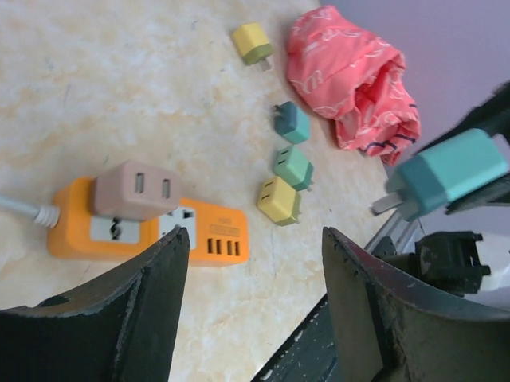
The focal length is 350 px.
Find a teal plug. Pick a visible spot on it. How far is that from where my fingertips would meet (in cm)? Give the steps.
Where the fingertips would meet: pixel (254, 235), depth ≈ 14.9 cm
Teal plug: pixel (461, 163), depth ≈ 15.8 cm
Forward = object depth − fingertip depth = 15.8 − 14.9 = 0.9 cm
Right of the fingertips ≈ 9.6 cm
Down from the fingertips ≈ -3.2 cm
Distance = √(forward² + right² + down²) = √(0.9² + 9.6² + (-3.2)²) = 10.2 cm
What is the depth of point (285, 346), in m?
0.363
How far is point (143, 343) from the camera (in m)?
0.090
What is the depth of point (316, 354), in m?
0.390
